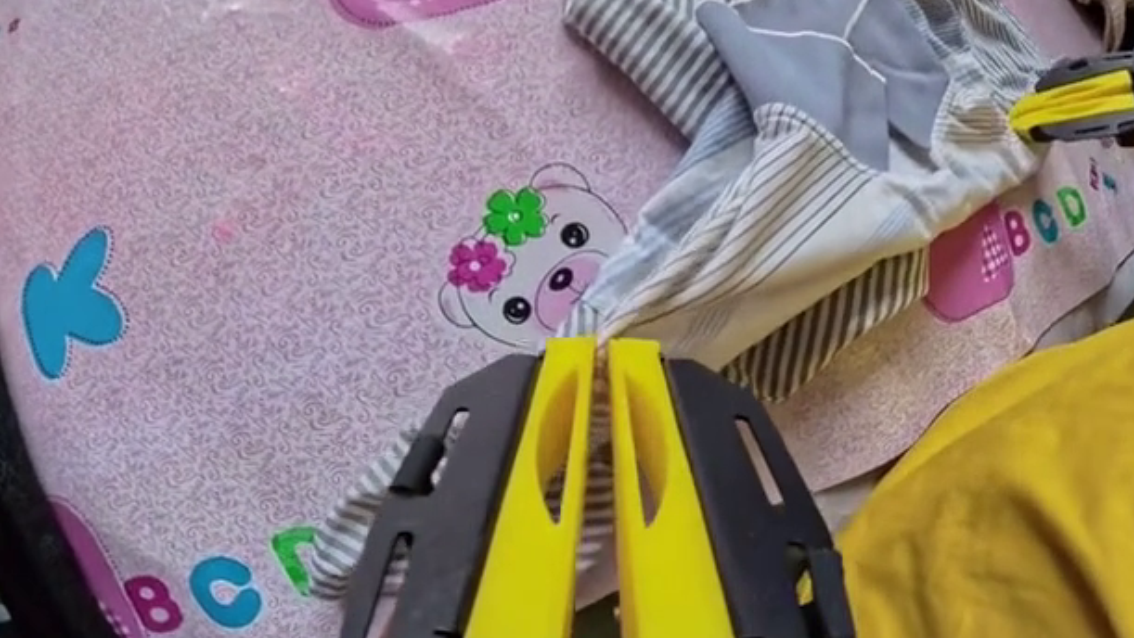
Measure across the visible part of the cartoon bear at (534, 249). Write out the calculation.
Actual span ≈ 12.6 cm
Edge pixels: (474, 328), (587, 181)
Apparent span = √((587 - 474)² + (328 - 181)²) = 185 px
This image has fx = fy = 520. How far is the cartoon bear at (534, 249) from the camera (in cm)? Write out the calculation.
Depth = focal length × actual span / apparent span = 520 × 12.6 / 185 = 35.4 cm
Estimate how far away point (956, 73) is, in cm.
40.7
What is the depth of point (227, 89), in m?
0.303
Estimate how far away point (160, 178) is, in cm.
29.2
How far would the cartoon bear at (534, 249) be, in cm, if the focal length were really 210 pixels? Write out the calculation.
Depth = focal length × actual span / apparent span = 210 × 12.6 / 185 = 14.3 cm
